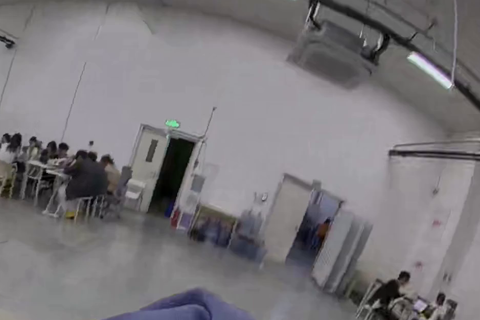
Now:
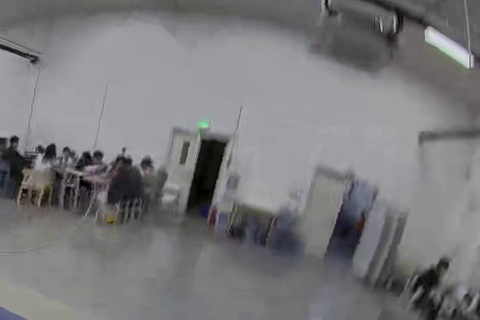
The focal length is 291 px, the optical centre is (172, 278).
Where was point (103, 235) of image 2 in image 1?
[62, 231]
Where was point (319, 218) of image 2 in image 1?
[282, 224]
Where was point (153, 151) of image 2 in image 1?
[119, 147]
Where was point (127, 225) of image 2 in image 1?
[87, 221]
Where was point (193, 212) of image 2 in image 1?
[156, 211]
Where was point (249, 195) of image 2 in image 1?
[213, 197]
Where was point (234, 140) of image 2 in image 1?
[203, 141]
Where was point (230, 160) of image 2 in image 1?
[197, 161]
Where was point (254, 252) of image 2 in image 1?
[214, 255]
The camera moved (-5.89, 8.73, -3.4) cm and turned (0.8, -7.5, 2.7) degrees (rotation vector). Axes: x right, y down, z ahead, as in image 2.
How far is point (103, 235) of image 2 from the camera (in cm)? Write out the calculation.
Match in image 1: (62, 231)
Lens distortion: too large to triangulate
Depth by eye ≈ 447.9 cm
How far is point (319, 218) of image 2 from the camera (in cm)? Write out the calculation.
Match in image 1: (282, 224)
Lens distortion: too large to triangulate
Depth by eye ≈ 635.2 cm
